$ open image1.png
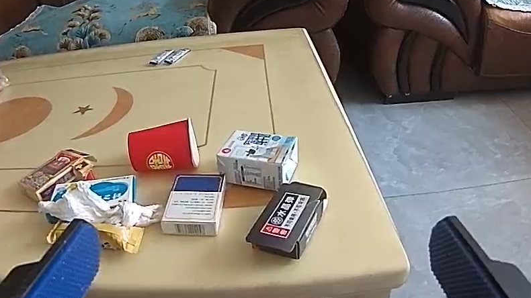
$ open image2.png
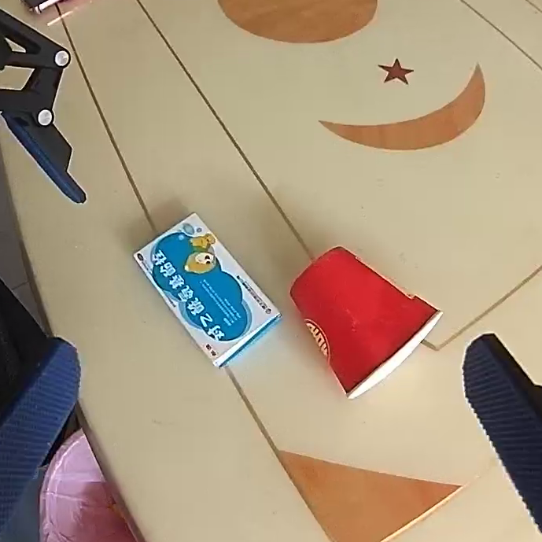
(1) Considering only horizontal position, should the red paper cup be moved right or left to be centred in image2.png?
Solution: Left.
